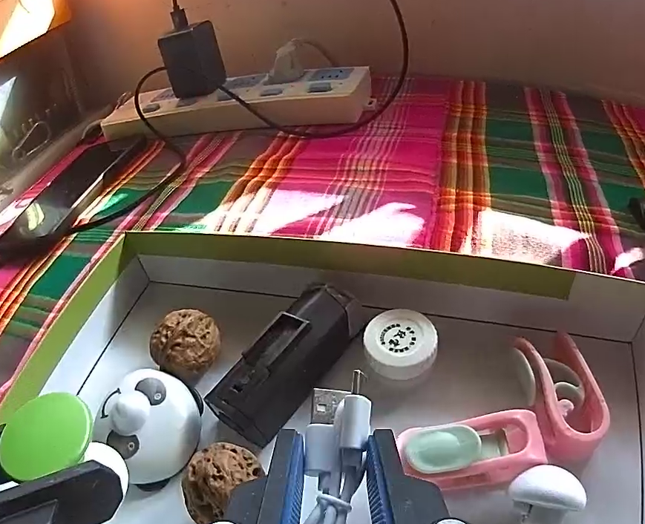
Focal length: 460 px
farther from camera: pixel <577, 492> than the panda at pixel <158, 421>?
no
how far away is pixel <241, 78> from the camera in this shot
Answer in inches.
16.2 in
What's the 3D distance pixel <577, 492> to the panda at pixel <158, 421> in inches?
5.5 in
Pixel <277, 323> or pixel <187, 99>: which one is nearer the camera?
pixel <277, 323>
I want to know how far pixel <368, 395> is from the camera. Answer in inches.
6.5 in
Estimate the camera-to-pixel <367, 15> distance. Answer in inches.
15.7 in
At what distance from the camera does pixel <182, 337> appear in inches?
6.7 in
